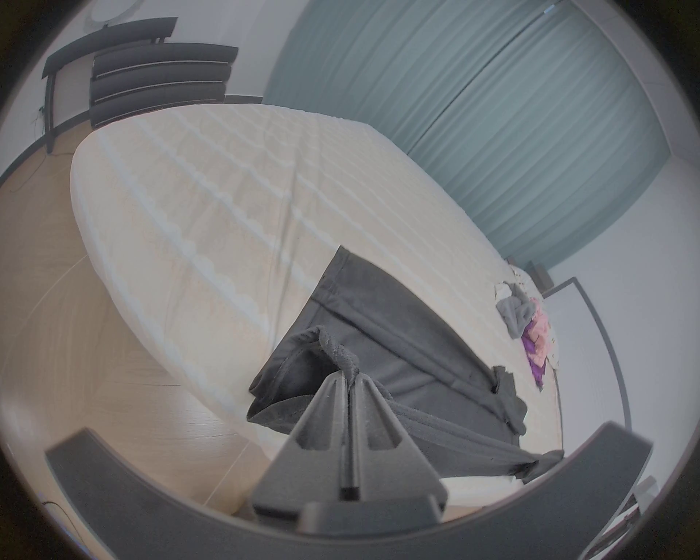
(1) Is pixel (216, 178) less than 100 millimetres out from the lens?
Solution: No
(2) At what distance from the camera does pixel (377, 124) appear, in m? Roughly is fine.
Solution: 1.26 metres
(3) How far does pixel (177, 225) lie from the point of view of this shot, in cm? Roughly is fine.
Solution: 15 centimetres
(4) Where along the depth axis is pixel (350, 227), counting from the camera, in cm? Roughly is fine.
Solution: 30 centimetres
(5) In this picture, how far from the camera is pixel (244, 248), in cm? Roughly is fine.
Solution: 18 centimetres
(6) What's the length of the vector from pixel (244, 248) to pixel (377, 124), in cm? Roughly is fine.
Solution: 167 centimetres
